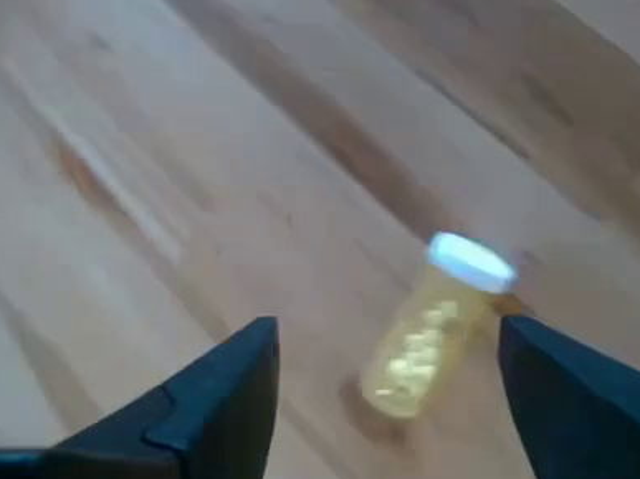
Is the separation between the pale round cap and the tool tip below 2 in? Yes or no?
no
